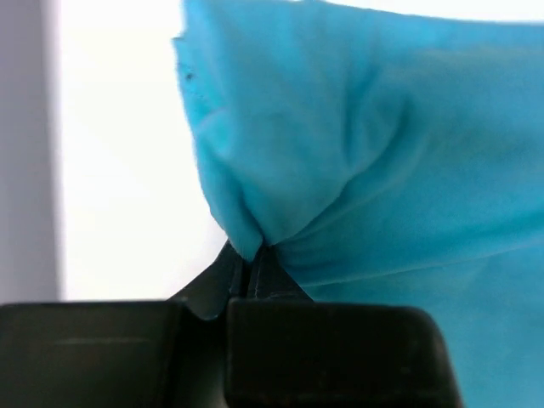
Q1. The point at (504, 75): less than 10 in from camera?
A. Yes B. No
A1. A

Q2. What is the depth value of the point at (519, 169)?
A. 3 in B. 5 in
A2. B

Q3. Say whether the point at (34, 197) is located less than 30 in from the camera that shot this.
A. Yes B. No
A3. A

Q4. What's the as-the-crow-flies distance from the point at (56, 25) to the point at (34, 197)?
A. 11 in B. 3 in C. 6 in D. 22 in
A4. C

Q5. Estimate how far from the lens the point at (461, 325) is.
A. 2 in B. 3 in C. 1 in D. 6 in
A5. D

